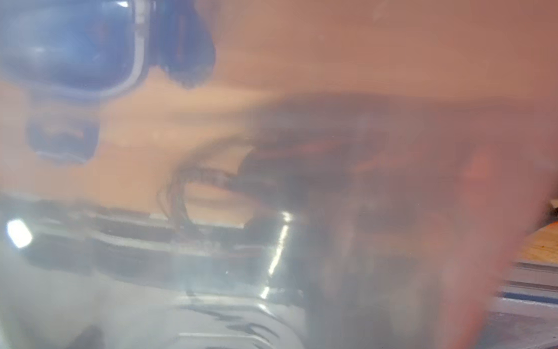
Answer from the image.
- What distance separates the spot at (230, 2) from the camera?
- Roughly 4.3 inches.
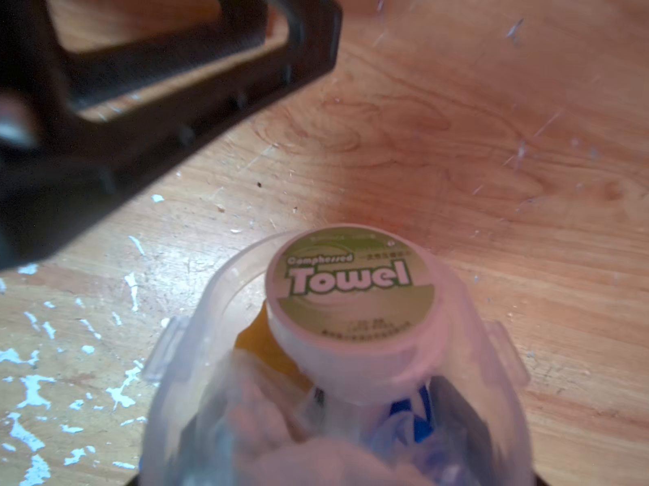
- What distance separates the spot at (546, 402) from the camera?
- Roughly 6.1 inches.
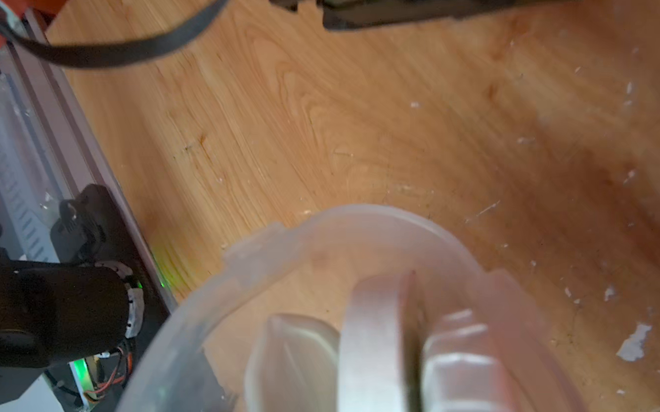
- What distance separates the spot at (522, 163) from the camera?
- Roughly 7.1 inches.
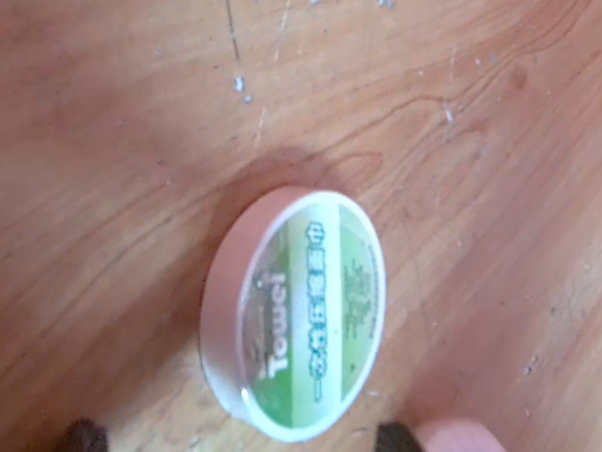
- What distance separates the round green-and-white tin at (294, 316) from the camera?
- Roughly 4.6 inches.
